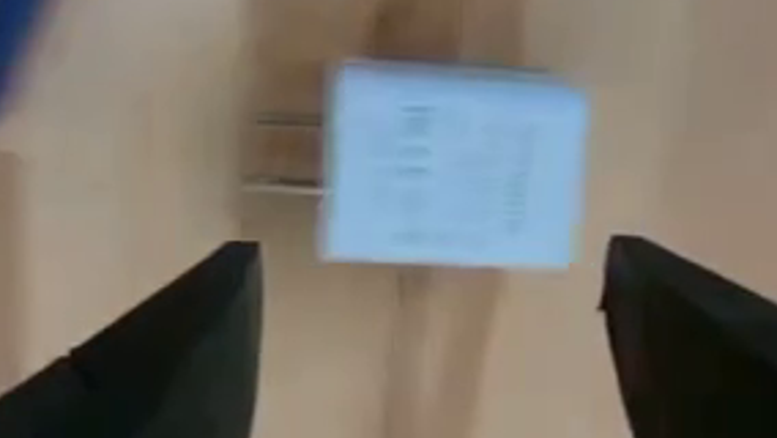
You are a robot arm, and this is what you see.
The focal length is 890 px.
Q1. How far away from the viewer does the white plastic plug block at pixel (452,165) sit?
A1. 17.0 centimetres

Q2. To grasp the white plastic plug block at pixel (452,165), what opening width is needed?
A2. 5.0 centimetres

